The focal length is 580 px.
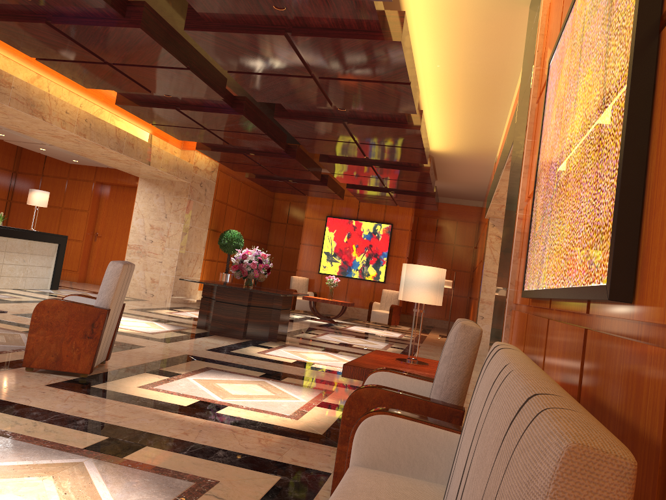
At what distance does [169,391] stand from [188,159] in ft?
30.4

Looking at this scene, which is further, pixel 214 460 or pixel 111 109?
pixel 111 109

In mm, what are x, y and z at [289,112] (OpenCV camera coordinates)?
(-635, -1672, 8461)

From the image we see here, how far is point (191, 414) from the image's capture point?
13.2 ft

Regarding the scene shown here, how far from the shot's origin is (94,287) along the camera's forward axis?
14.2m

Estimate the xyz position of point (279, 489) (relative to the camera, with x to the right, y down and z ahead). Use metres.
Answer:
(-0.27, 1.32, 2.89)

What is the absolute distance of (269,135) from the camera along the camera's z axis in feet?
32.2

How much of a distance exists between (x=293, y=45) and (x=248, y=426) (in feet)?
12.0

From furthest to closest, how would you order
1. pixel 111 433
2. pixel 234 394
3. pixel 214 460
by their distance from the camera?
pixel 234 394 → pixel 111 433 → pixel 214 460

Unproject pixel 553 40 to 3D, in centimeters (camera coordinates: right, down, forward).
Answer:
(150, -127, 392)

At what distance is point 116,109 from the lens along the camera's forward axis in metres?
10.7

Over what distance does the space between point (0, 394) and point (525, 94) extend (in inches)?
185

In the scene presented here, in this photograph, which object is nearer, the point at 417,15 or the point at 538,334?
the point at 538,334

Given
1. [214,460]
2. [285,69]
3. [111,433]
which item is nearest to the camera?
[214,460]

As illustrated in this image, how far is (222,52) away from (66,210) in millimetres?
10904

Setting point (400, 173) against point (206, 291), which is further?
point (400, 173)

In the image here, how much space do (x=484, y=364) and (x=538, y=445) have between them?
129cm

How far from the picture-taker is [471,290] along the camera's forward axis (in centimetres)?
1667

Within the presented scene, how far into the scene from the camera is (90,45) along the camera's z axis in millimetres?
6538

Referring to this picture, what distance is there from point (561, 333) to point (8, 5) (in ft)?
20.4

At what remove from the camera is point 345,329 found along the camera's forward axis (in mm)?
12588

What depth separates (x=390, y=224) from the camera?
16.7 metres

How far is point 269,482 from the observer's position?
297 centimetres
